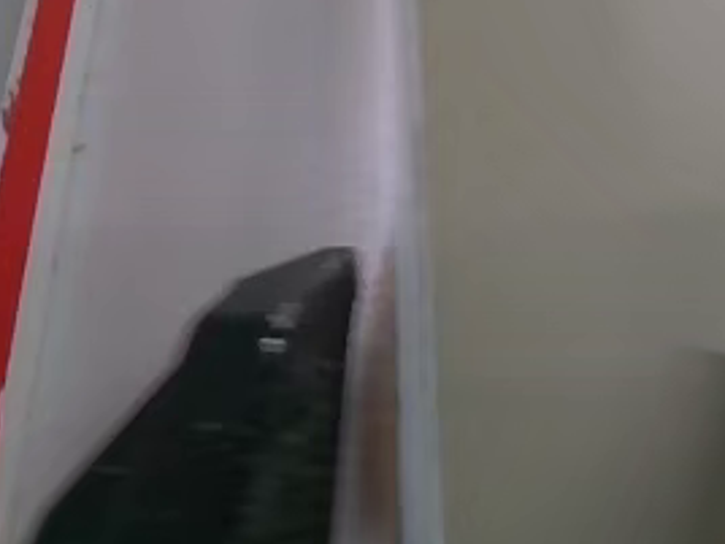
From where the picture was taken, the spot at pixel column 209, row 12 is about 5.2 inches away.
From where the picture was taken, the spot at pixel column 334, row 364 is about 3.6 inches away.
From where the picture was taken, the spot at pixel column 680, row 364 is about 4.0 inches away.
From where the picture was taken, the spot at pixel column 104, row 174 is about 4.7 inches away.
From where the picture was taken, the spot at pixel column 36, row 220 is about 4.4 inches away.
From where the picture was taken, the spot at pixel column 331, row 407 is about 3.5 inches away.
